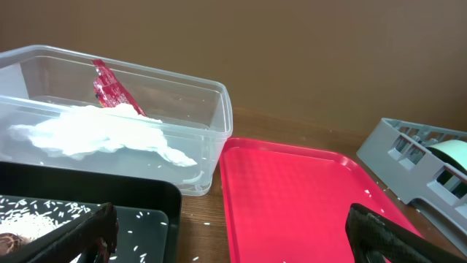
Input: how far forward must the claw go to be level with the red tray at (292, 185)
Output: About 24.6 cm.
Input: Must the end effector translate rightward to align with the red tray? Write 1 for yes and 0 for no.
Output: 1
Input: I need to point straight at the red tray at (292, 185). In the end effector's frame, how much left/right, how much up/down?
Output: Right: 9.9 cm / down: 18.2 cm.
